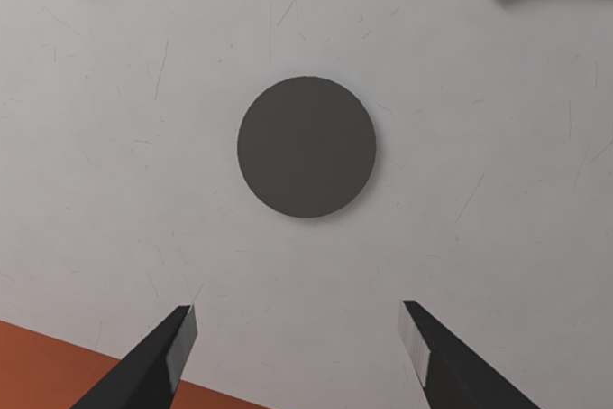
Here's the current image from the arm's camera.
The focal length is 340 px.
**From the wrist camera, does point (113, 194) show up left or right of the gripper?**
left

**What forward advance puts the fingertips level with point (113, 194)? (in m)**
~0.134 meters

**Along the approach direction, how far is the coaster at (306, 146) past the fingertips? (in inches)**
~4.9 inches

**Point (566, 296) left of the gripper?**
no

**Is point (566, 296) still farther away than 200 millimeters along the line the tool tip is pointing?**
no

